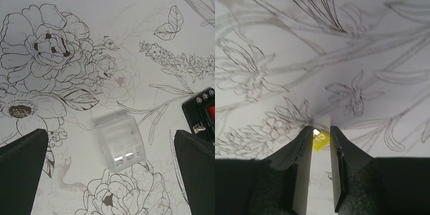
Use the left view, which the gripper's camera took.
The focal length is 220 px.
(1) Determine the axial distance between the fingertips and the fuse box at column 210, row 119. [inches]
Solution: about 4.4 inches
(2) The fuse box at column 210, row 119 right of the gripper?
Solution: yes
